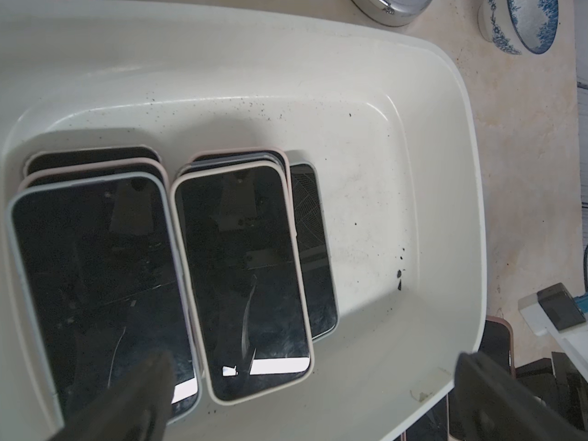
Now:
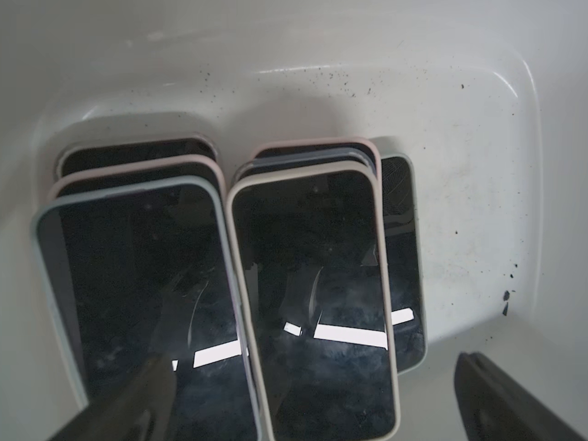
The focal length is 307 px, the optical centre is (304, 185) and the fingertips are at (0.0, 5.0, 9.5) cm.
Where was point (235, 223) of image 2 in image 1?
[177, 208]
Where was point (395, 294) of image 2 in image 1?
[309, 273]
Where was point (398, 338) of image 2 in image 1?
[314, 309]
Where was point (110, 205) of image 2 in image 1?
[75, 193]
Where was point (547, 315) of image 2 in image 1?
[429, 287]
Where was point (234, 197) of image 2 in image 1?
[177, 188]
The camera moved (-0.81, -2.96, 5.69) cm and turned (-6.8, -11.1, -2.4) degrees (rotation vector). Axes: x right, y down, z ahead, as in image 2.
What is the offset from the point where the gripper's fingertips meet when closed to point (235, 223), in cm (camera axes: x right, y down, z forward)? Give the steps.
Same point in image 1: (177, 208)
Lens distortion: small
With the camera's turn undone = (177, 208) rotated by (6.8, 11.1, 2.4) degrees = (242, 167)
Shift in y = 167 - 223 = -56 px
Pixels from centre = 167 - 185 = -18 px
Depth = (focal length × move down - pixels from centre × move ahead) / shift = (307 × (-2.96) - (-18) × 5.69) / (-56) = (-908.72 - (-102.42)) / (-56) = -806.3 / (-56) = 14.4 cm
Right of the camera ≈ -3.2 cm
Down from the camera ≈ 1.6 cm
Offset = (right, down, depth) - fingertips = (-3.2, 1.6, 14.4) - (0.0, 5.0, 9.5) = (-3.2, -3.4, 4.9) cm
Would closing now pinch that exact spot? no
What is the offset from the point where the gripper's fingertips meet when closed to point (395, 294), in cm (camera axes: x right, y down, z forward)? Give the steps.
Same point in image 1: (309, 273)
Lens distortion: small
With the camera's turn undone = (309, 273) rotated by (6.8, 11.1, 2.4) degrees = (366, 237)
Shift in y = 237 - 294 = -57 px
Pixels from centre = 237 - 185 = 52 px
Depth = (focal length × move down - pixels from centre × move ahead) / shift = (307 × (-2.96) - 52 × 5.69) / (-57) = (-908.72 - 295.88) / (-57) = -1204.6 / (-57) = 21.1 cm
Right of the camera ≈ 6.2 cm
Down from the camera ≈ 7.0 cm
Offset = (right, down, depth) - fingertips = (6.2, 7.0, 21.1) - (0.0, 5.0, 9.5) = (6.2, 2.0, 11.6) cm
Would closing now pinch that exact spot? no
